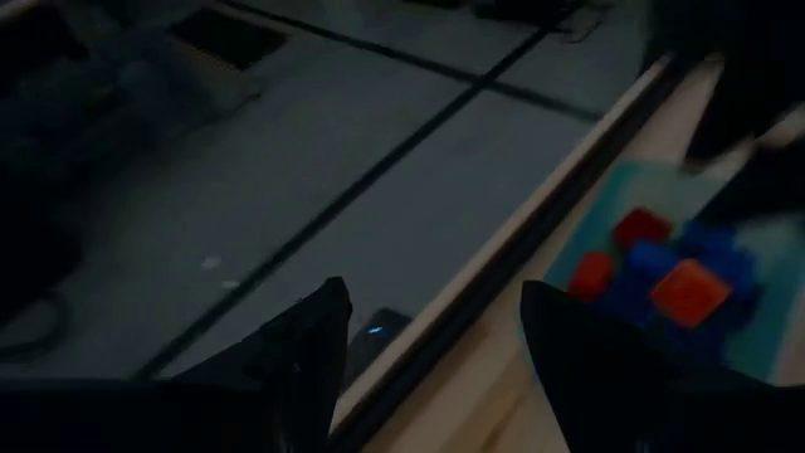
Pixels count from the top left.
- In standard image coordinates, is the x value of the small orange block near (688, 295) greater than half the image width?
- Yes
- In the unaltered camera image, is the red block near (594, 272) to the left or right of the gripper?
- Right
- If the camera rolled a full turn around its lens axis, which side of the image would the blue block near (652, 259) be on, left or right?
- Right
